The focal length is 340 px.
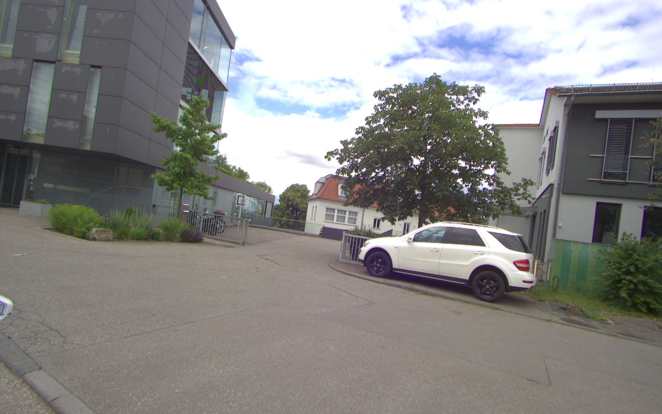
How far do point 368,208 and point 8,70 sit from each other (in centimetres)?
1539

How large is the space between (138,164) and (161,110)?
267 centimetres

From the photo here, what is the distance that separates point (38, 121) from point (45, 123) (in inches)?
10.4

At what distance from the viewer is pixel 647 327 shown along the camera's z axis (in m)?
7.74

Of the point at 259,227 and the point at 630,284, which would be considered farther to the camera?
the point at 259,227

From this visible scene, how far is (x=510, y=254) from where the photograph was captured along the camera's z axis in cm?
814

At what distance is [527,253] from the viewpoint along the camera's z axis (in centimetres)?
799

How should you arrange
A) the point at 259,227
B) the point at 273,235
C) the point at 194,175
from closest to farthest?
the point at 194,175
the point at 273,235
the point at 259,227

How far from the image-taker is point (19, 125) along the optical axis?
13.5 metres

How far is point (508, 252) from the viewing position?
8190 mm

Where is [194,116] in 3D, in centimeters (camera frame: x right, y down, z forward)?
(-524, -364, 1292)

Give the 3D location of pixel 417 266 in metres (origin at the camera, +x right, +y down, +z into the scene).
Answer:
(2.30, 1.30, 9.16)

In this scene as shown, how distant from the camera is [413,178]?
38.0 ft

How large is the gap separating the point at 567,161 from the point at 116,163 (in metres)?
20.5

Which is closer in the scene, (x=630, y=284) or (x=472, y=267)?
(x=472, y=267)

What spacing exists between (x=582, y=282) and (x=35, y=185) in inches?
1000

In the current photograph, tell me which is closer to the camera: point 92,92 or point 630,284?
point 630,284

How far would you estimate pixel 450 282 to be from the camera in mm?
8621

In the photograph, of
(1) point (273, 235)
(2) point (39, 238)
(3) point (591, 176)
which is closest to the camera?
(2) point (39, 238)

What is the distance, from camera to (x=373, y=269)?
32.4 ft

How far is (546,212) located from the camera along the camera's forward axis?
52.1 feet

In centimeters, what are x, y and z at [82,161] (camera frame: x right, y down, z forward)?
(-1219, -254, 1657)

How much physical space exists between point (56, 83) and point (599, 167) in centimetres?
2188
